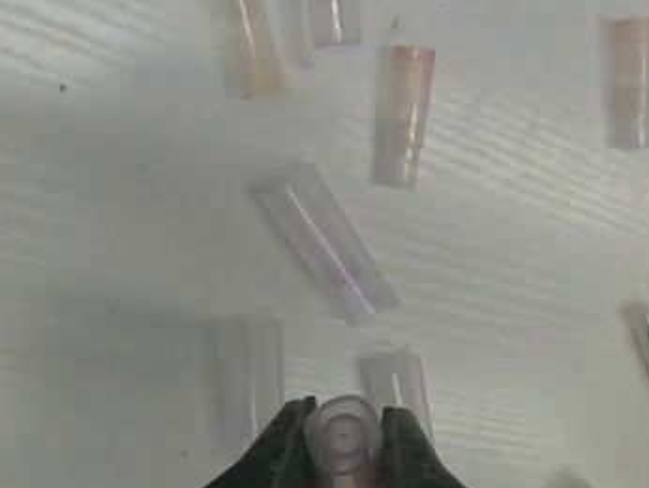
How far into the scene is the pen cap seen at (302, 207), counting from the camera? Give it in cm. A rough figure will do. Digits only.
18
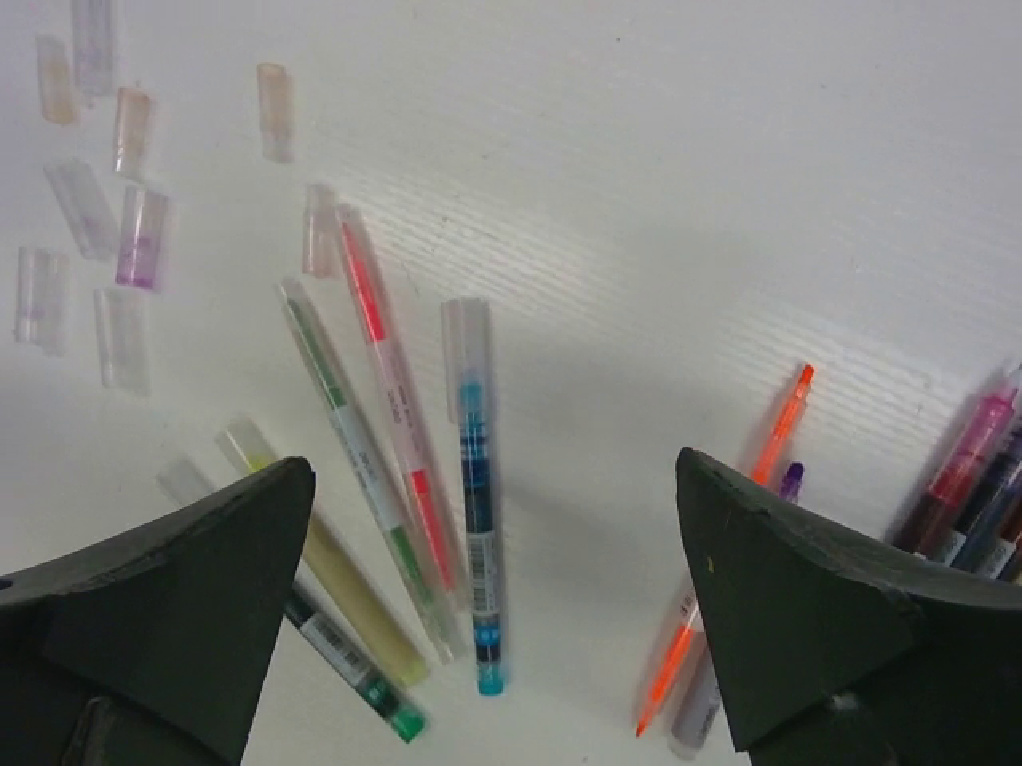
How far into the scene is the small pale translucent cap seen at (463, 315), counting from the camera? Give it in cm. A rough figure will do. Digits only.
23
